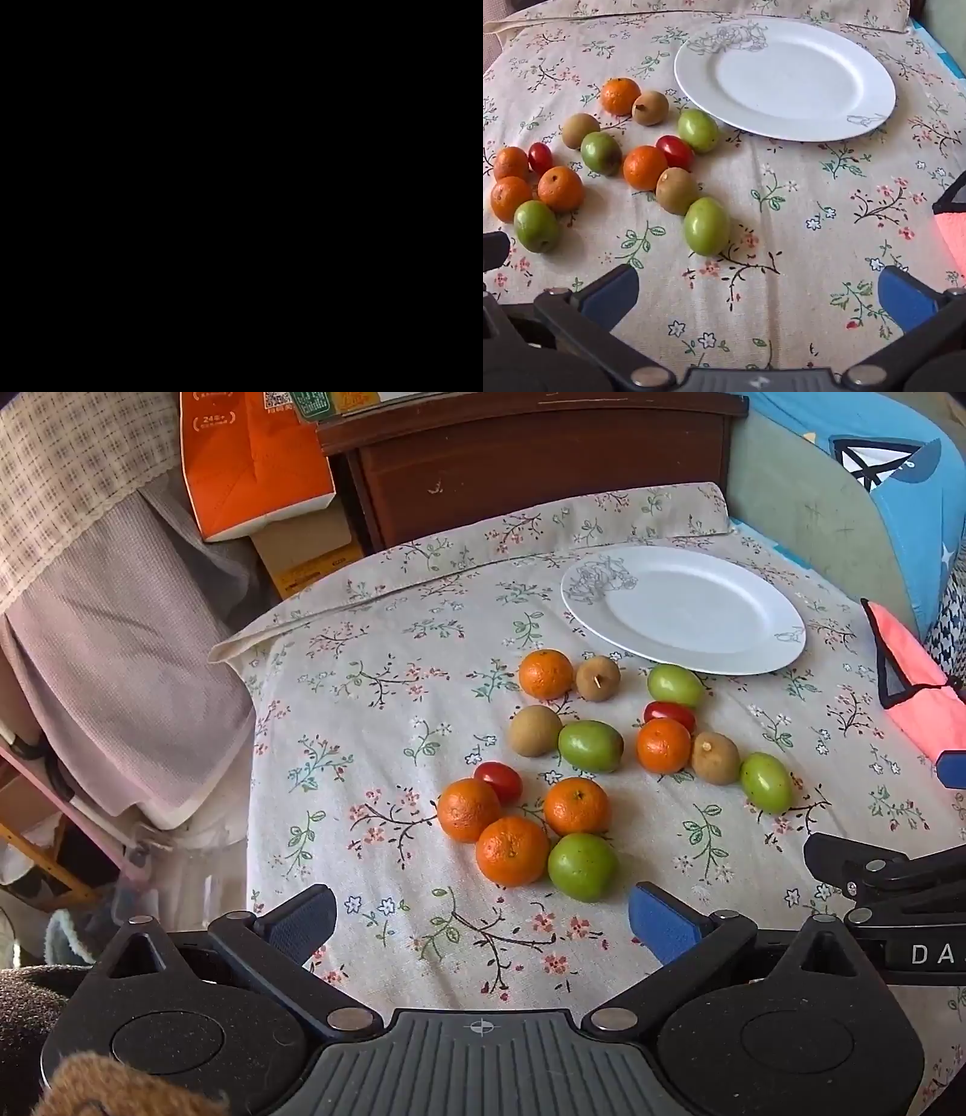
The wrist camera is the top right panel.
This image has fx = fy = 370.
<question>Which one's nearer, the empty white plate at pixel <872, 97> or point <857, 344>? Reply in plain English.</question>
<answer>Of the two, the empty white plate at pixel <872, 97> and point <857, 344>, the one nearest the camera is point <857, 344>.</answer>
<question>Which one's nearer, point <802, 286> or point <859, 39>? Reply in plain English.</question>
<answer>Of the two, point <802, 286> and point <859, 39>, the one nearest the camera is point <802, 286>.</answer>
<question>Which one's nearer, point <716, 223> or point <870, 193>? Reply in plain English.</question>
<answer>Of the two, point <716, 223> and point <870, 193>, the one nearest the camera is point <716, 223>.</answer>
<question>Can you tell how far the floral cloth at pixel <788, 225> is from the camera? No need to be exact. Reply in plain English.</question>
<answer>From where the picture was taken, the floral cloth at pixel <788, 225> is about 230 mm away.</answer>
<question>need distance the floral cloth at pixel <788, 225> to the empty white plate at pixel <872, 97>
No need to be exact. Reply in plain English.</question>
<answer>The vector from the floral cloth at pixel <788, 225> to the empty white plate at pixel <872, 97> has a length of 160 mm.</answer>
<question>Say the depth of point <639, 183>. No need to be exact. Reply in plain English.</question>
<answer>The camera sees point <639, 183> at a depth of 234 mm.</answer>
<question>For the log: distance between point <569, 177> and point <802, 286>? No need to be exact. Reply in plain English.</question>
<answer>The distance from point <569, 177> to point <802, 286> is 161 mm.</answer>
